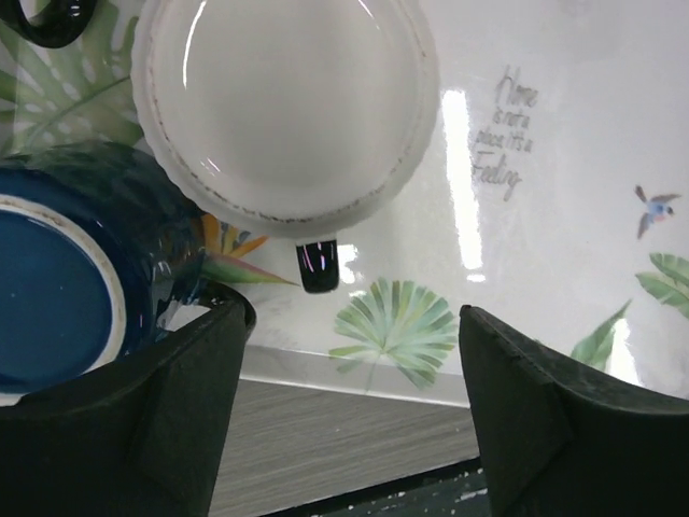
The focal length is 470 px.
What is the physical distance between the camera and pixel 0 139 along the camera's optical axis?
0.663ft

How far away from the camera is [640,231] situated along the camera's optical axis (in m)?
0.261

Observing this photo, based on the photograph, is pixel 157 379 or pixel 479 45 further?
pixel 479 45

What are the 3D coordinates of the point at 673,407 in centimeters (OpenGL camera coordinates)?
(5.2, -2.3, -7.1)

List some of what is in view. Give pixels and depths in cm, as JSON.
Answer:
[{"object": "blue mug", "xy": [10, 290], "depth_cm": 14.1}, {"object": "white mug", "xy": [285, 103], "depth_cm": 12.5}]

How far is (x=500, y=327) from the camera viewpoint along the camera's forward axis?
0.123m

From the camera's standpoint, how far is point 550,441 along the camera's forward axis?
0.262 ft

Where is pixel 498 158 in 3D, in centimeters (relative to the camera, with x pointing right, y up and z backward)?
(7.9, 5.1, -23.6)

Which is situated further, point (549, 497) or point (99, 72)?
point (99, 72)

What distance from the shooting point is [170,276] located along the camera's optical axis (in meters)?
0.172

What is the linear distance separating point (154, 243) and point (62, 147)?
0.082m

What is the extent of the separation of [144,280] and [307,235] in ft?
0.184

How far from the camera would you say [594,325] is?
275 mm

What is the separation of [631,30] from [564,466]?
0.791ft

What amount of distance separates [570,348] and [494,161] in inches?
5.01

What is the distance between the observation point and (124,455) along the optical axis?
7.6 cm

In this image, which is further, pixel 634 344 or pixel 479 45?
pixel 634 344

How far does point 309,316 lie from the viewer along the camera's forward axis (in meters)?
0.247
